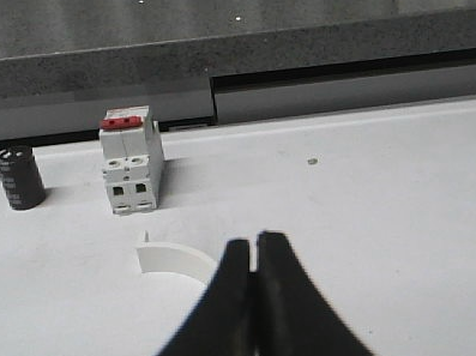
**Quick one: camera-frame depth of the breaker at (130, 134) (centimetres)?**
approx. 45 cm

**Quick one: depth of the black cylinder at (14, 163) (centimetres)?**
approx. 47 cm

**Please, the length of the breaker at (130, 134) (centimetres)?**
approx. 8 cm

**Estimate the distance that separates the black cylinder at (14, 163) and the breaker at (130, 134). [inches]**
approx. 4 in

